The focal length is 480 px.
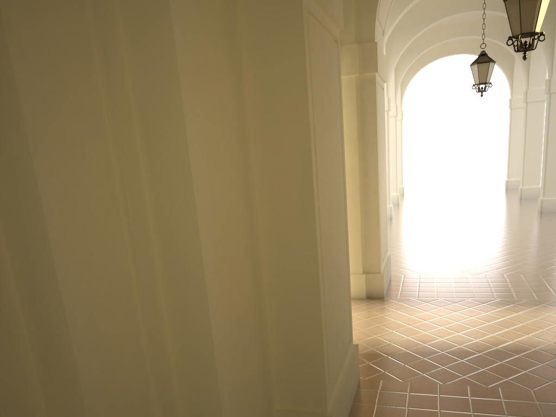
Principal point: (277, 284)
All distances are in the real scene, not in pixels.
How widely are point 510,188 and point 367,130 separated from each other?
17.5 m

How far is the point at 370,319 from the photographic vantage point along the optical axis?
717cm

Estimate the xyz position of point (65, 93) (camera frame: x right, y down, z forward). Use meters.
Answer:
(-0.98, -0.88, 2.19)

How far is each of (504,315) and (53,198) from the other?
6.43m

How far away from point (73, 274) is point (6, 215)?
1.25 feet

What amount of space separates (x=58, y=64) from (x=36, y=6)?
9.1 inches

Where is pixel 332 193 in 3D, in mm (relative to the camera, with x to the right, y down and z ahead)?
(472, -786, 4114)

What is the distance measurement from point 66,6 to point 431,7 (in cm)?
1534

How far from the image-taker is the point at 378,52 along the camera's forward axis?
7.21 meters

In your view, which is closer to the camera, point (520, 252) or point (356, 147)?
point (356, 147)

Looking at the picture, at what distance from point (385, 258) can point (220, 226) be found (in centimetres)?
625

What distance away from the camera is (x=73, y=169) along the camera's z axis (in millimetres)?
2240

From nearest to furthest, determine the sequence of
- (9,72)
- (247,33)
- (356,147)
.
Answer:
(9,72) → (247,33) → (356,147)

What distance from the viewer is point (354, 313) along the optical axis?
7.51 metres

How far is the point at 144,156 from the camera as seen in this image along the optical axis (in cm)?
270

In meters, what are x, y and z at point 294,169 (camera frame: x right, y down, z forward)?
(0.12, -0.84, 3.47)

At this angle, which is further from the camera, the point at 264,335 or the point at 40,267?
the point at 264,335

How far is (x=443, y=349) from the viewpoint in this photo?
19.4 ft

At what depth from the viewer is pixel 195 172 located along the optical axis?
8.81 feet

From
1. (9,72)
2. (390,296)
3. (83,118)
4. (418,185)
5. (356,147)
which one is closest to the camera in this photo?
(9,72)

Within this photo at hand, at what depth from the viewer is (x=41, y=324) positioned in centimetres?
226

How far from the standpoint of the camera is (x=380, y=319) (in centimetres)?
713

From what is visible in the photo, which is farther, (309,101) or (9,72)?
(309,101)
